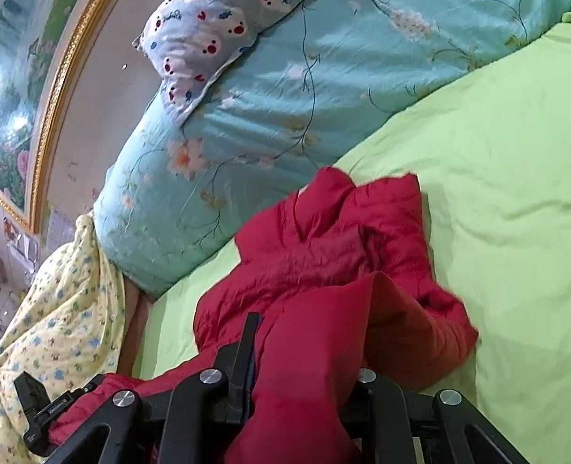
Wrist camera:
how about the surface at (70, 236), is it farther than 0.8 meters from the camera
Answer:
yes
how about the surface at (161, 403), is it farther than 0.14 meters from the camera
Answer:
no
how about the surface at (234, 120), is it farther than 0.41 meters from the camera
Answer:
yes
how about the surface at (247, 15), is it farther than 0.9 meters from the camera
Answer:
no
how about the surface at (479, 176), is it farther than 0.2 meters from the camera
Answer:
yes
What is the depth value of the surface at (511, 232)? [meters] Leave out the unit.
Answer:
0.236
